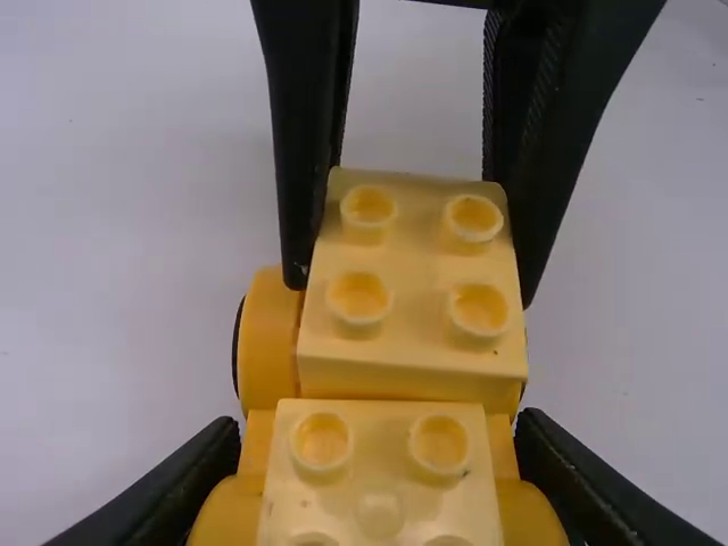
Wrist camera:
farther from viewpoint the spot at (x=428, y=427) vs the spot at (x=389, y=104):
the spot at (x=389, y=104)
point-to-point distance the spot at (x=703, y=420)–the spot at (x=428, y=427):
8.9 cm
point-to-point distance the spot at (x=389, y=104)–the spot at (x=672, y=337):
14.3 cm
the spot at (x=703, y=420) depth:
11.1 cm
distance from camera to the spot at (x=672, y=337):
12.6 cm
